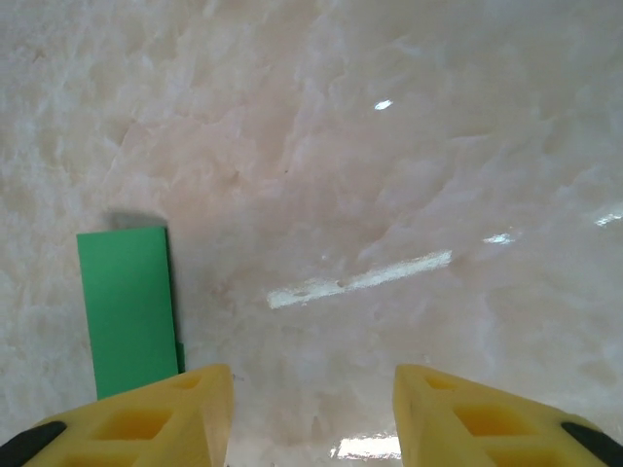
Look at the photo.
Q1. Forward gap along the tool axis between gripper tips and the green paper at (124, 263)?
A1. About 8 in

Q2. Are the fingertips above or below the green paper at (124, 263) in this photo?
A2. Below

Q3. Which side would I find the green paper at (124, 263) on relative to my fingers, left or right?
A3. Left

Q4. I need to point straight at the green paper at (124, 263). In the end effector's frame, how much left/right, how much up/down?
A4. 6 in to the left, 3 in down

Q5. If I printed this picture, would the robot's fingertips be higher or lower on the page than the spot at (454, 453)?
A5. Higher

